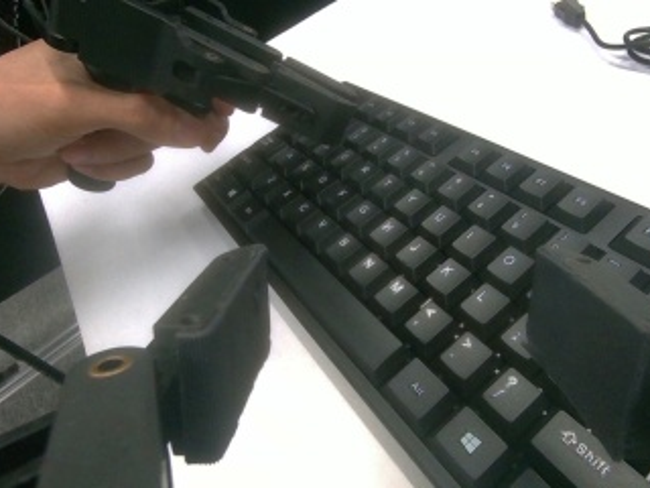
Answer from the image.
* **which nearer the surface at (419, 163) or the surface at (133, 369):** surface at (133, 369)
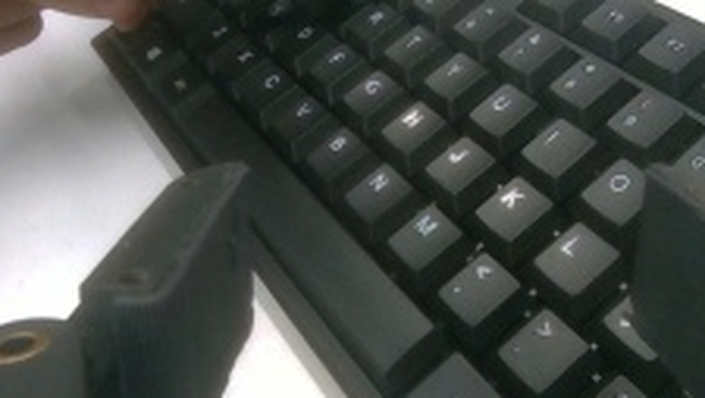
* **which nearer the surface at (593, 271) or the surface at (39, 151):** surface at (593, 271)
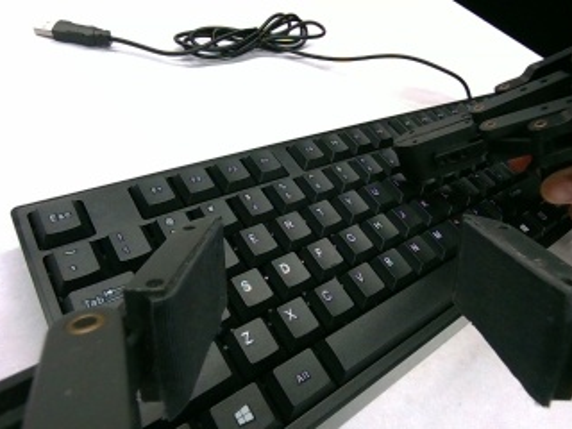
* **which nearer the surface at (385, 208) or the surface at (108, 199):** surface at (108, 199)
